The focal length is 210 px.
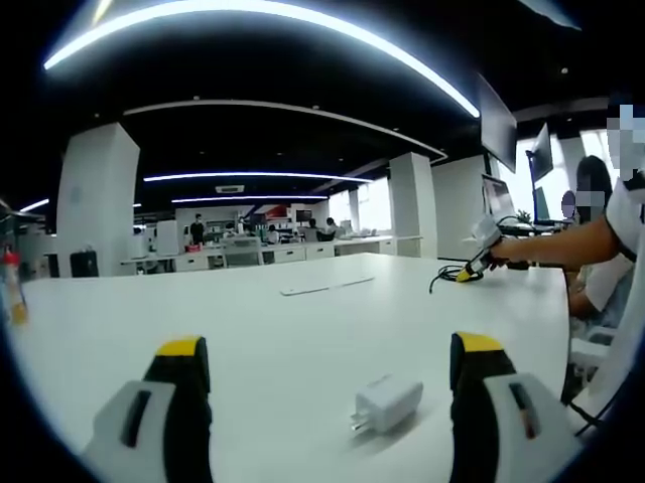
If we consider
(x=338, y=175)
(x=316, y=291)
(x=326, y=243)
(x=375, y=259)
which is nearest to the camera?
(x=316, y=291)

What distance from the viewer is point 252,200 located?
236.78 inches

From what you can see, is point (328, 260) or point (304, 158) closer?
point (328, 260)

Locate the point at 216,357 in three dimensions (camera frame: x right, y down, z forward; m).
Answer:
(-0.152, 0.160, 0.230)

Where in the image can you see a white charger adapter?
(385, 404)

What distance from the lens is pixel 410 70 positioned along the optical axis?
1.874 m

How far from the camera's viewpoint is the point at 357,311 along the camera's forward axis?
1.322 feet

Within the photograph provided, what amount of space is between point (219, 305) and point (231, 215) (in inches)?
236.34

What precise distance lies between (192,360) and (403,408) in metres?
0.144

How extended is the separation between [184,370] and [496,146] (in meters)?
1.117

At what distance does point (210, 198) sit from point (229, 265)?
454.4cm

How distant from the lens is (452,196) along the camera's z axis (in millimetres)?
4690

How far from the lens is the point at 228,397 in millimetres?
154

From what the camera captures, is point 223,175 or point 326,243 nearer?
point 326,243

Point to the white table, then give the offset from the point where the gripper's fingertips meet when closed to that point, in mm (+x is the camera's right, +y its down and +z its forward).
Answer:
[302, 333], offset (-36, 99, 193)

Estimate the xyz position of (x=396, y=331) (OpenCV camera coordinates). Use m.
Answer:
(0.109, 0.142, 0.299)

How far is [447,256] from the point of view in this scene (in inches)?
191.14

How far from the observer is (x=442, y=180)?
4888 millimetres

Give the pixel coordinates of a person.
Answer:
[606,222]

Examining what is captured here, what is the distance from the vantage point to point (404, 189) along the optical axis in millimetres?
4576
